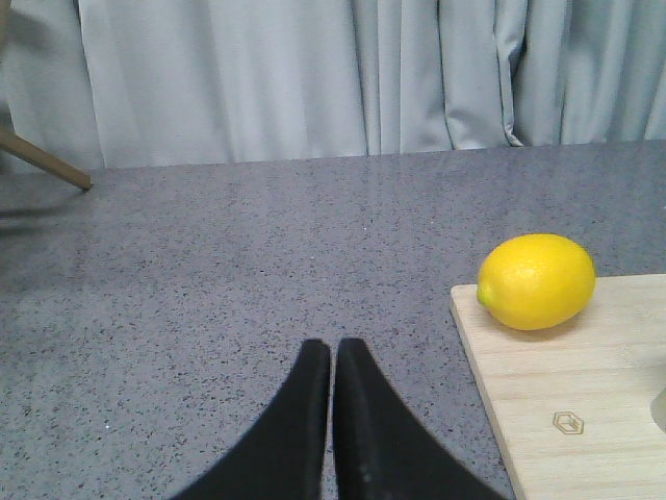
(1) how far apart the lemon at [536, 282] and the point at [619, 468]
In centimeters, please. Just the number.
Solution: 11.4
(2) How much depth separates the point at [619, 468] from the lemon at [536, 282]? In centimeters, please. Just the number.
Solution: 6.3
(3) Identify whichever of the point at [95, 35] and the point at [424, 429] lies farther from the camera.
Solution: point at [95, 35]
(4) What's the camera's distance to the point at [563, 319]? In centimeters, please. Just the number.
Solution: 35.2
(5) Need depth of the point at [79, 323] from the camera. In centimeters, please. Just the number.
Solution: 44.0
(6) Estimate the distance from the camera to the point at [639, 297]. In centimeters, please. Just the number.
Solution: 39.8
